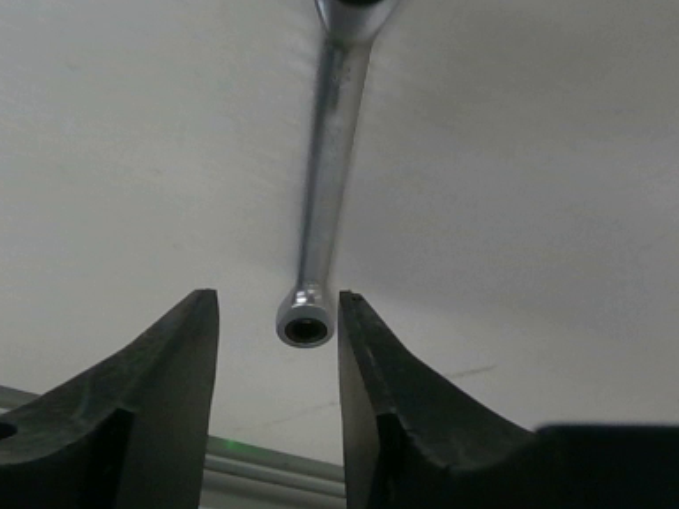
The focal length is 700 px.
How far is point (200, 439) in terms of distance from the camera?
14.3cm

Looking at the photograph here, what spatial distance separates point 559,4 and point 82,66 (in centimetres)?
11.3

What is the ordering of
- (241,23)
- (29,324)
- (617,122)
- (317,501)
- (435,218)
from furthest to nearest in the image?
(317,501) > (29,324) > (435,218) > (617,122) > (241,23)

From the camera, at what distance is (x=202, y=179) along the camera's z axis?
189 mm

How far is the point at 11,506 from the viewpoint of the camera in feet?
0.170

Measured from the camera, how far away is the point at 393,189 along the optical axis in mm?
194

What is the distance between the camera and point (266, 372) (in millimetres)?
254

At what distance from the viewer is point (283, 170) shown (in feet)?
0.617

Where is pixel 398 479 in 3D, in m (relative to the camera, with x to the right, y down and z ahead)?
(0.006, 0.023, 0.071)

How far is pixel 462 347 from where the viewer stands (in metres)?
0.247

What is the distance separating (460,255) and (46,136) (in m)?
0.123

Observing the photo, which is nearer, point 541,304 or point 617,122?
point 617,122

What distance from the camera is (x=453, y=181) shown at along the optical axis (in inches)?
7.61

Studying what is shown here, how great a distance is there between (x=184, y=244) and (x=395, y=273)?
65mm

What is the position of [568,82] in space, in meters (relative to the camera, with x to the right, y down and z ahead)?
(0.057, -0.043, 0.172)

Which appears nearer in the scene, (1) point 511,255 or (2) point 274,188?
(2) point 274,188

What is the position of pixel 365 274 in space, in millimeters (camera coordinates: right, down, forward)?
(8, 6, 219)

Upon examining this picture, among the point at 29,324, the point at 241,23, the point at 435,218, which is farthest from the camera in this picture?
the point at 29,324

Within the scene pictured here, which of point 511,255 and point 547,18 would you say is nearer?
point 547,18

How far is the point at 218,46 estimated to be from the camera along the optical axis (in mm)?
161

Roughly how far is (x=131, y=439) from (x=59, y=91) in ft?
0.369

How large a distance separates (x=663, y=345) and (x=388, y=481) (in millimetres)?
204

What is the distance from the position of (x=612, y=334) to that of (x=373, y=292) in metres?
0.087
